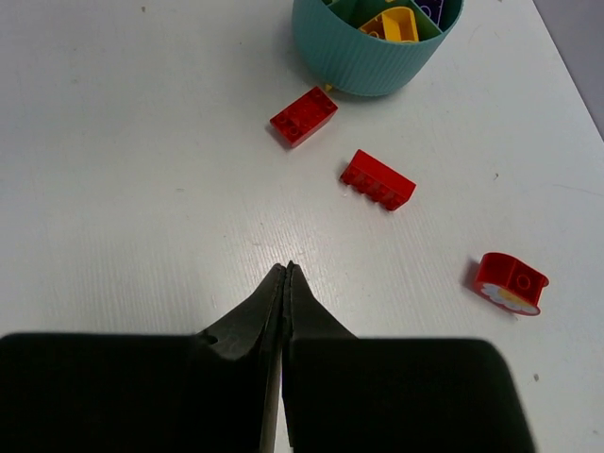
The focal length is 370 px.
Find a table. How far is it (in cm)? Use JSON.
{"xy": [142, 142], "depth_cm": 33.4}
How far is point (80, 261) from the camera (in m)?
0.298
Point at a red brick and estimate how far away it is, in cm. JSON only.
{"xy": [304, 115], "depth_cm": 35.3}
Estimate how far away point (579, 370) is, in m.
0.359
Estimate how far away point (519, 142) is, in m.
0.420
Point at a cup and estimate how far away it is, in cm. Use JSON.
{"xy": [359, 57], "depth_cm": 31.8}
